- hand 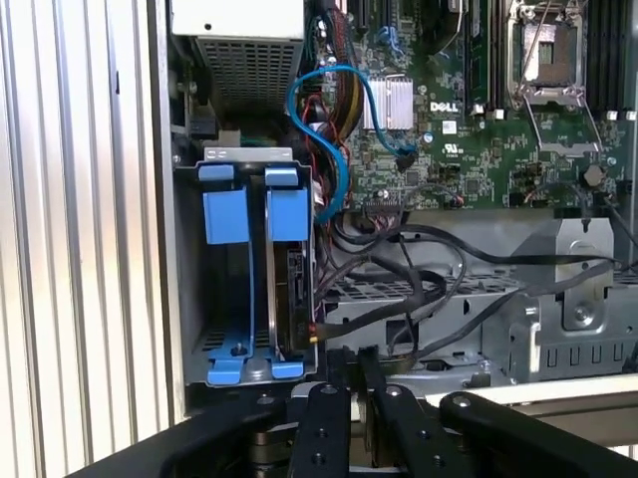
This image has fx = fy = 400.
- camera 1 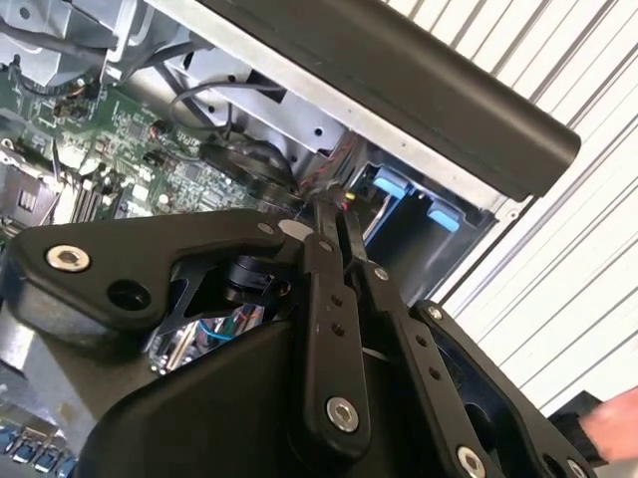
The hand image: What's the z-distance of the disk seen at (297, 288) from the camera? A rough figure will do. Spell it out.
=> twenty-one centimetres
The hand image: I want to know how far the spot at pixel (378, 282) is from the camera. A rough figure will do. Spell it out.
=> thirty-three centimetres
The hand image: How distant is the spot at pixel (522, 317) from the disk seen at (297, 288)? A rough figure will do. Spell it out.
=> fourteen centimetres
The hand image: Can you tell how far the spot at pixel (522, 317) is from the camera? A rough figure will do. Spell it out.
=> twenty-four centimetres
